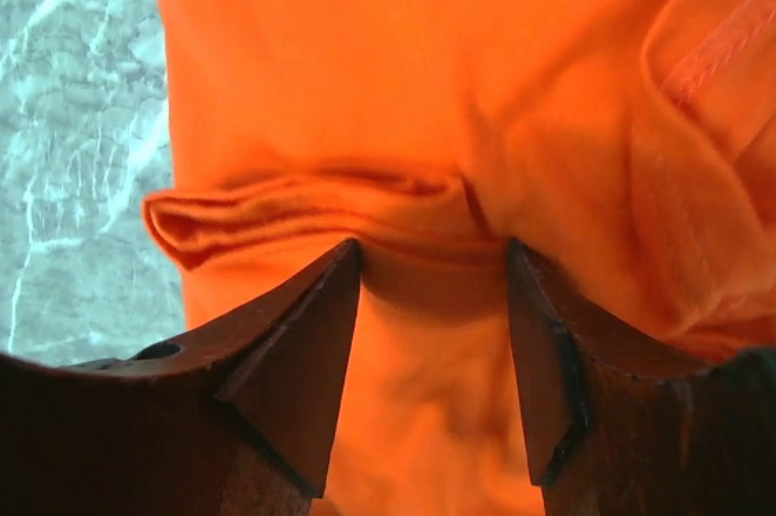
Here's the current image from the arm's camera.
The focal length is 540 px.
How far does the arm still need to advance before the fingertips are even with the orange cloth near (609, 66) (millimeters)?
The remaining forward travel before the fingers are even with the orange cloth near (609, 66) is 19 mm.
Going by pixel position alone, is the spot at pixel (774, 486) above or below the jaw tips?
The spot at pixel (774, 486) appears below the jaw tips in the image.
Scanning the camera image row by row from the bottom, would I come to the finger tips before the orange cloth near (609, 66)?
Yes.
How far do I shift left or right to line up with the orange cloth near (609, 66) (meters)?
Lining my fingers up with the orange cloth near (609, 66) takes a sideways move of 0.041 m right.
